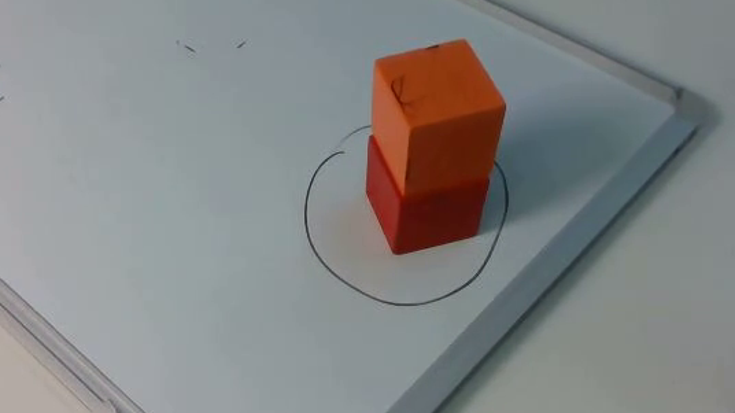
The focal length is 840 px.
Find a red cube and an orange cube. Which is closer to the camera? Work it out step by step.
Red cube: pixel (432, 209), depth ≈ 45.4 cm
Orange cube: pixel (436, 113), depth ≈ 40.1 cm
Compare the depths: 40.1 < 45.4
Closer: orange cube
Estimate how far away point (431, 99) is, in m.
0.406
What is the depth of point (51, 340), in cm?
45.8
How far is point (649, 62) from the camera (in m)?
0.578
